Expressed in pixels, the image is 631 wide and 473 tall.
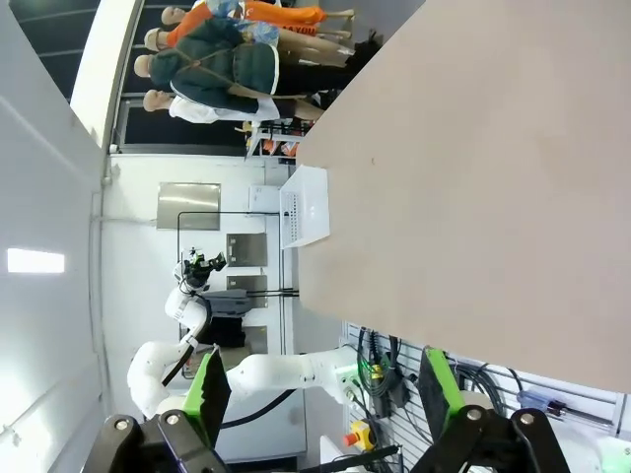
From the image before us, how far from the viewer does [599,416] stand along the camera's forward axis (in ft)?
1.148

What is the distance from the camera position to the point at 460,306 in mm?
485

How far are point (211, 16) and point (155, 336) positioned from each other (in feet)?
11.084

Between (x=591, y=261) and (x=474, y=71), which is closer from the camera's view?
(x=591, y=261)

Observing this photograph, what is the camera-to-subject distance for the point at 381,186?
0.703m

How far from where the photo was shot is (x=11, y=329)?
5.583ft

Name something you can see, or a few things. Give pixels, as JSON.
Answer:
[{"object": "basket", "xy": [305, 208]}]

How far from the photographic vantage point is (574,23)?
260mm

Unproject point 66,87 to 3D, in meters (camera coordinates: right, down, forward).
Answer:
(-2.912, -1.889, 3.136)

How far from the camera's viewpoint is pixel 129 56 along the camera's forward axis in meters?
3.721

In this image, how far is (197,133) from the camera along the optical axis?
13.418ft

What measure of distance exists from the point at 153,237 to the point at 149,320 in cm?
96.5

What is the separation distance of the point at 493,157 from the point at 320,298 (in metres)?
0.727

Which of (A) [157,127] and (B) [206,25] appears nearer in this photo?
(B) [206,25]

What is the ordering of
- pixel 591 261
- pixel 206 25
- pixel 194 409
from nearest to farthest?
pixel 194 409 → pixel 591 261 → pixel 206 25

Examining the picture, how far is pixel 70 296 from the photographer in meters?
2.808

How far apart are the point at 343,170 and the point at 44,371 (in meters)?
2.800

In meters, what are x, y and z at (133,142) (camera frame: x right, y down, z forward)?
(-2.228, -1.302, 3.839)
